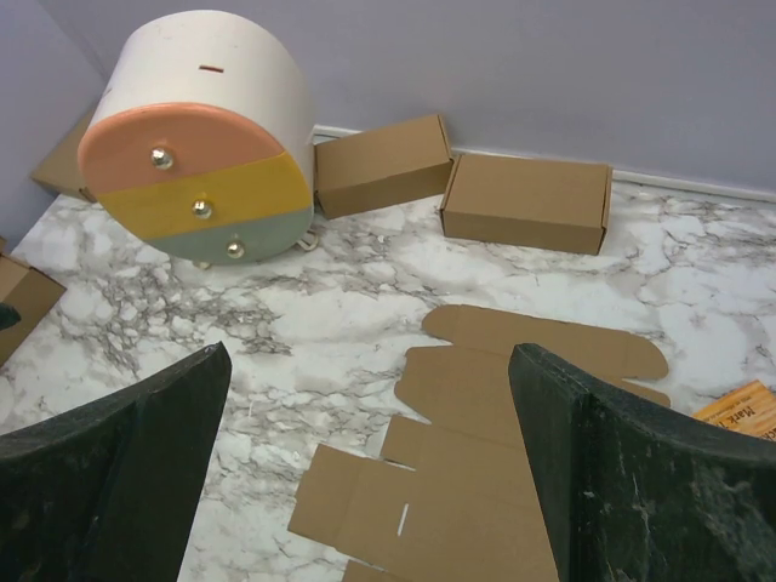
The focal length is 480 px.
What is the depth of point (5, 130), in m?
0.754
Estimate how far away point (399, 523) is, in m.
0.451
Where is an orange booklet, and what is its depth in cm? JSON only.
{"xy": [745, 411], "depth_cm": 42.0}
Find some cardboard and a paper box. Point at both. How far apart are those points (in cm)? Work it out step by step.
Cardboard: pixel (604, 352), depth ≈ 48.9 cm
Paper box: pixel (28, 290), depth ≈ 64.5 cm
Offset across the image ≈ 71.8 cm
Depth offset = 64.5 - 48.9 = 15.6 cm
Distance = sqrt(offset across the image^2 + depth offset^2) = sqrt(71.8^2 + 15.6^2) = 73.5 cm
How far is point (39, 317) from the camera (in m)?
0.670
